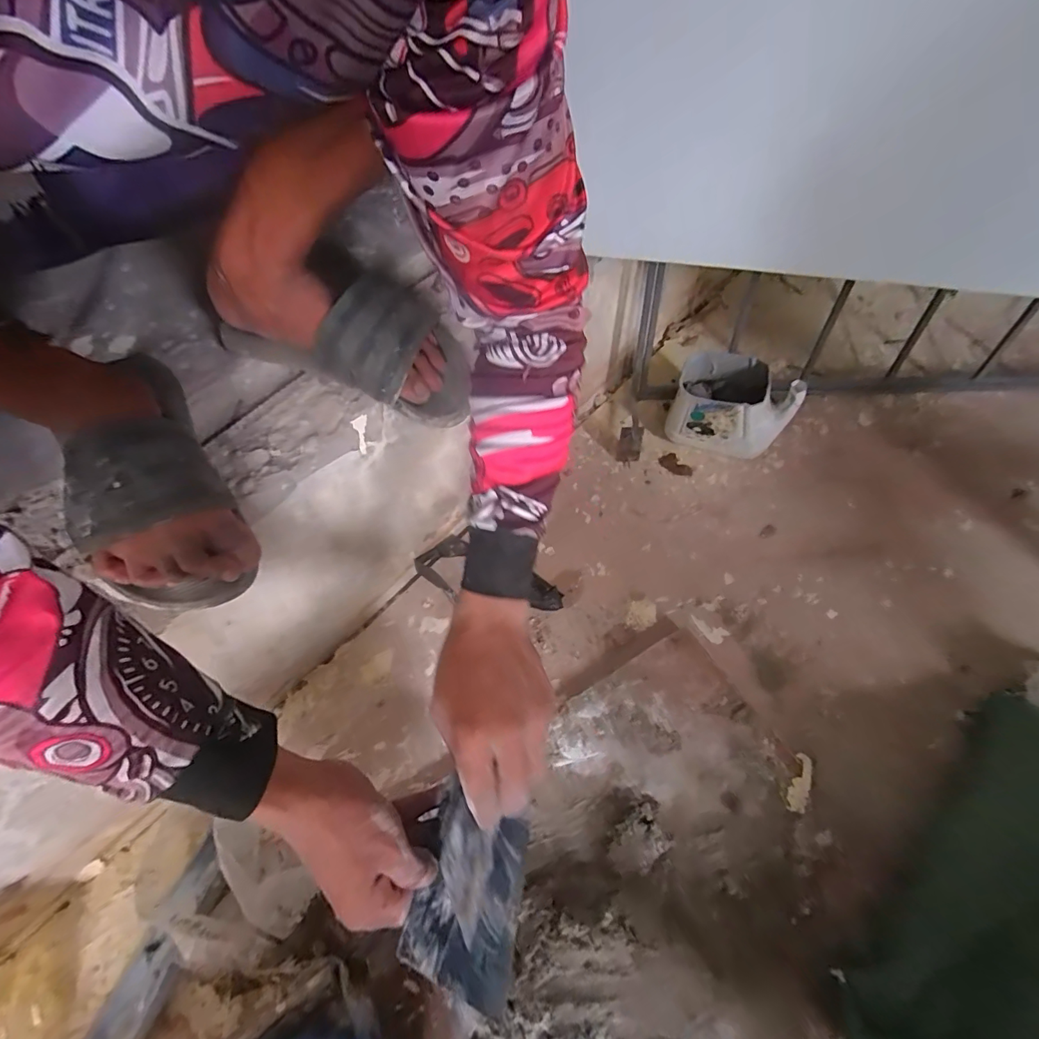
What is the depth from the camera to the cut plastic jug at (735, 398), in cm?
69.7
